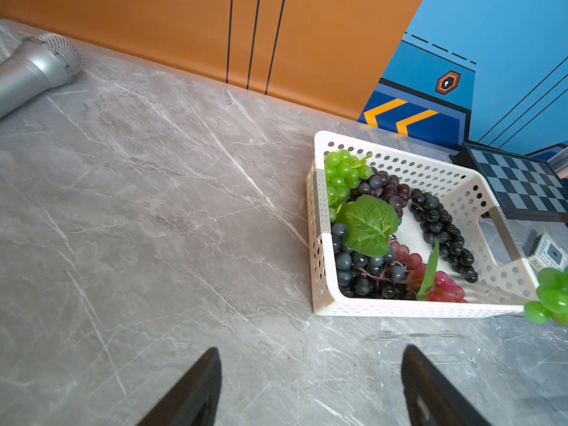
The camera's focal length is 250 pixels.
Q: The white basket at [503, 289] is on the left or the right of the end effector?
A: Right.
Q: Is the green leaf at [370, 218] to the gripper's left or to its right?
A: Right.
Q: Along the direction of approach, how far does the white basket at [503, 289] lie ahead of the tips in cm? No need to be exact.
A: 21 centimeters.
